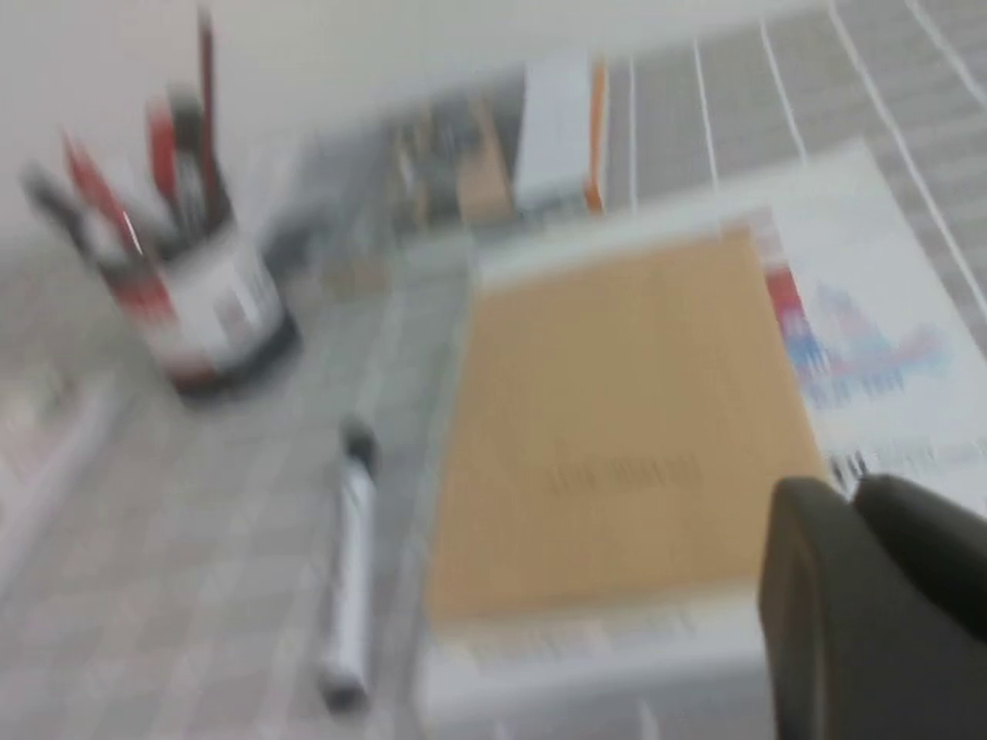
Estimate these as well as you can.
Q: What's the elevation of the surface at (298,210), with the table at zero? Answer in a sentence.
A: It's 0.03 m up.
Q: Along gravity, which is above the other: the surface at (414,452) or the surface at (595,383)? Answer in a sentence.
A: The surface at (595,383) is higher.
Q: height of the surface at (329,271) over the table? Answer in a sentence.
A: Its height is 0.02 m.
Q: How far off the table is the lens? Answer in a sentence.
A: It's 0.27 m up.
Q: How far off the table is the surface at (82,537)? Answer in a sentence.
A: It's 0.00 m up.
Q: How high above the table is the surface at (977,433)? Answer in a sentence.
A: It's 0.02 m up.
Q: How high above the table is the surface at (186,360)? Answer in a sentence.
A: Its height is 0.03 m.
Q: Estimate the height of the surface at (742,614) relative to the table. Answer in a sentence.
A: It's 0.02 m up.
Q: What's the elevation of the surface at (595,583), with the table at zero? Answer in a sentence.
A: Its height is 0.03 m.
